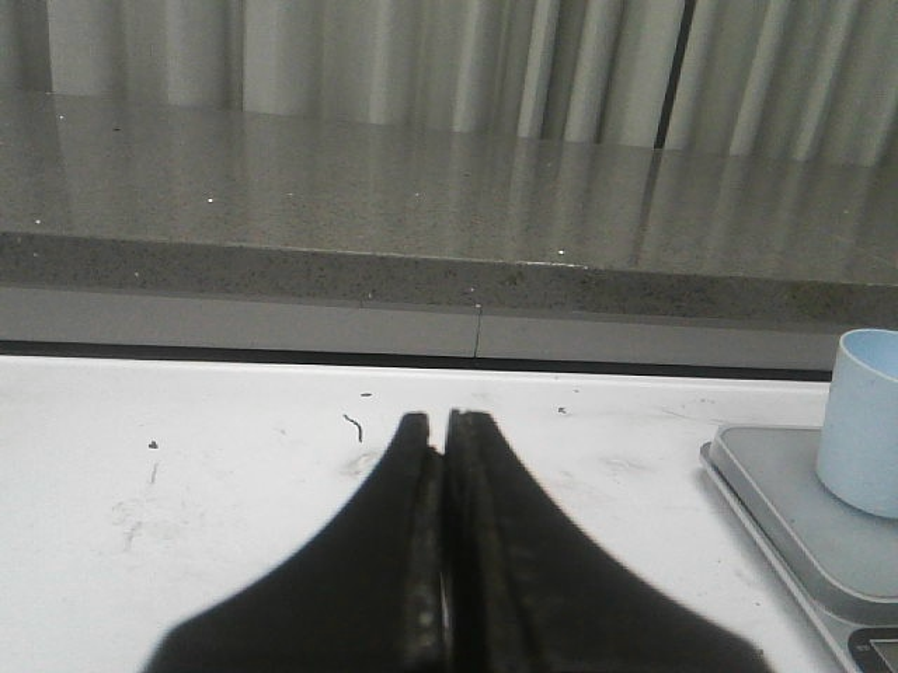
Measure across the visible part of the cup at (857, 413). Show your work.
Physical size ≈ 9.6 cm
Opposite edges: (857, 330), (857, 506)
Apparent size = 506 - 330 = 176 px
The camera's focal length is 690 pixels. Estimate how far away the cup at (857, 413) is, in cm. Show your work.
Depth = focal length * physical size / apparent size = 690 * 9.6 / 176 = 37.6 cm
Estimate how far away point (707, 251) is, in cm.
60.3
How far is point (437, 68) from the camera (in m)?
1.097
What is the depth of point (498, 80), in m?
1.112
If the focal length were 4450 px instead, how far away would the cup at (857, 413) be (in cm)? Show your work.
Depth = focal length * physical size / apparent size = 4450 * 9.6 / 176 = 242.7 cm
